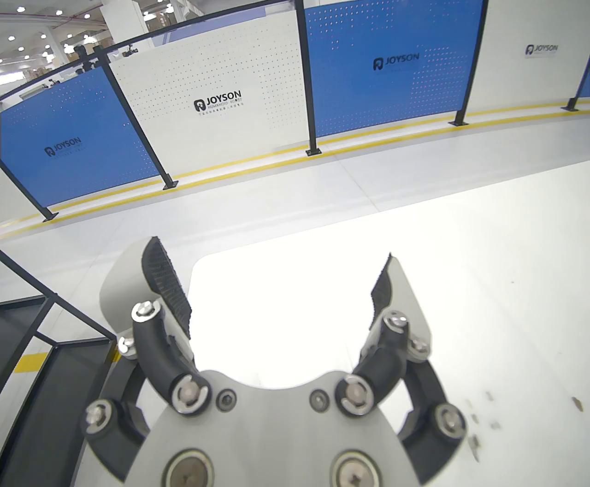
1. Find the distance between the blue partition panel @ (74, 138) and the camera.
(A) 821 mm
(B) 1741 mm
B
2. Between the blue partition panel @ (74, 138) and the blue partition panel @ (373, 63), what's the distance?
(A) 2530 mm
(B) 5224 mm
A
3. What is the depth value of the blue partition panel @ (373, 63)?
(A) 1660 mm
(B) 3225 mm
A
